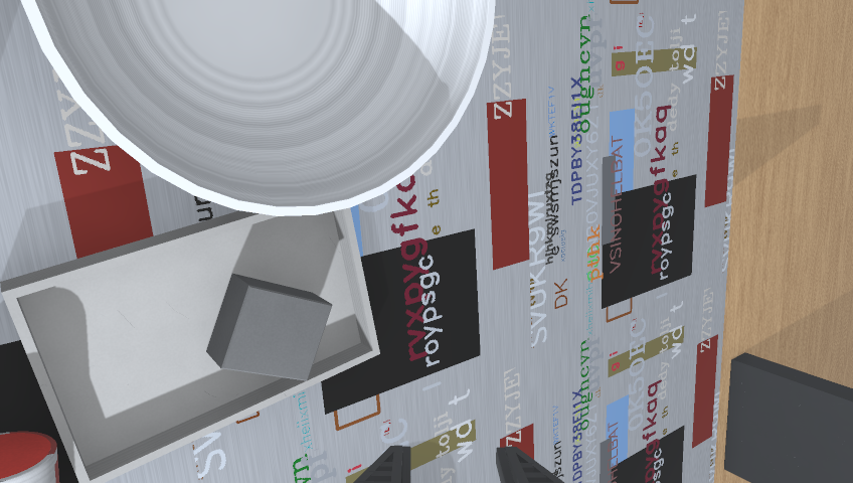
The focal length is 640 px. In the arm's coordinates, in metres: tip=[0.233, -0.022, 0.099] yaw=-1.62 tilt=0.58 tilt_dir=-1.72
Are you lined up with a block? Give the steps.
Block: at (268, 328)
Spot straight below the gripper: (277, 320)
Error right in the image ≈ -0.003 m
Error up in the image ≈ -0.002 m
Image right, in the arm's axes = (cos(yaw), sin(yaw)) = (cos(-1.62), sin(-1.62)) = (-0.049, -0.999)
Image up, in the arm's axes = (-sin(yaw), cos(yaw)) = (0.999, -0.049)
Move = error right × image right + error up × image up = -0.003 × (-0.049, -0.999) + (-0.002) × (0.999, -0.049) = (-0.002, 0.003) m
Goal = tip + move = (0.233, -0.022) + (-0.002, 0.003) = (0.231, -0.019) m
Distance to move = √((-0.002)² + 0.003²) = 0.004 m
Lined up (within 0.02 m)? 0.004 < 0.02, so yes
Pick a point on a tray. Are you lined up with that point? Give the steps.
Tray: at (158, 326)
Spot straight below the gripper: (277, 320)
Error right in the image ≈ -0.037 m
Error up in the image ≈ -0.001 m
Image right, in the arm's axes = (cos(yaw), sin(yaw)) = (cos(-1.62), sin(-1.62)) = (-0.049, -0.999)
Image up, in the arm's axes = (-sin(yaw), cos(yaw)) = (0.999, -0.049)
Move = error right × image right + error up × image up = -0.037 × (-0.049, -0.999) + (-0.001) × (0.999, -0.049) = (0.001, 0.037) m
Goal = tip + move = (0.233, -0.022) + (0.001, 0.037) = (0.234, 0.015) m
Distance to move = √(0.001² + 0.037²) = 0.037 m
Lined up (within 0.02 m)? 0.037 ≥ 0.02, so no
